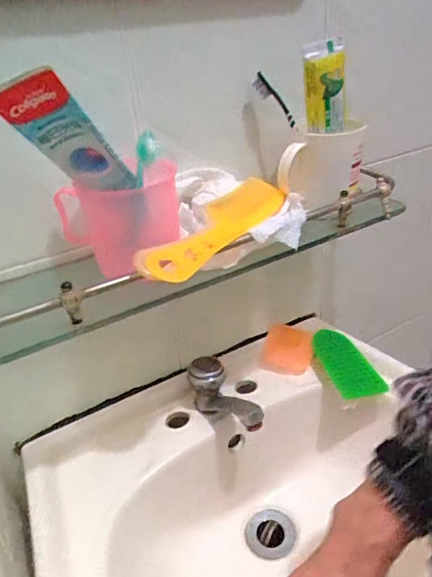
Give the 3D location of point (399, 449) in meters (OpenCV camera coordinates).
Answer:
(0.125, 0.109, 0.295)

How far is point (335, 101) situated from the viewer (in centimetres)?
43.7

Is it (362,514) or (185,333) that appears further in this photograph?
(185,333)

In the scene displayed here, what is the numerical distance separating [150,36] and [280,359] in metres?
0.419

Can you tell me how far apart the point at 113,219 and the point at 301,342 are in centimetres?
34.2

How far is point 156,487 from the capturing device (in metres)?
0.478

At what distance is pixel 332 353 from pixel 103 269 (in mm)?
328

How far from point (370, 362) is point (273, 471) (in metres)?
0.189

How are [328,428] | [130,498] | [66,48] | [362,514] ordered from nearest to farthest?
[362,514] → [130,498] → [66,48] → [328,428]

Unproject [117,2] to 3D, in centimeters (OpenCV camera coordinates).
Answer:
(-9.6, -28.0, 42.4)

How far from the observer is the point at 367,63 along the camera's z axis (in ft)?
1.733

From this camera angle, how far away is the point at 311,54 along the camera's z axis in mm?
416

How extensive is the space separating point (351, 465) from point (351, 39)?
50.4 centimetres

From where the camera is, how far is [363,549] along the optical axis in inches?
11.02

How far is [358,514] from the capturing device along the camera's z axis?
29.4 centimetres

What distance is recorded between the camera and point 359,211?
47.8 centimetres

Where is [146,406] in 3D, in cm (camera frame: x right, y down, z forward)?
(-8.9, 15.0, 55.2)

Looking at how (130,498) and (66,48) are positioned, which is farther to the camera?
(66,48)

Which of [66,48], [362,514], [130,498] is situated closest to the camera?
[362,514]

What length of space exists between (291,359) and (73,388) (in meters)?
0.291

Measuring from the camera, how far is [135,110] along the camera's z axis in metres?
0.527

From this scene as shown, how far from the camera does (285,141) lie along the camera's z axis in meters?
0.527

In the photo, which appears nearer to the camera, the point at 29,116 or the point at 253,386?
the point at 29,116
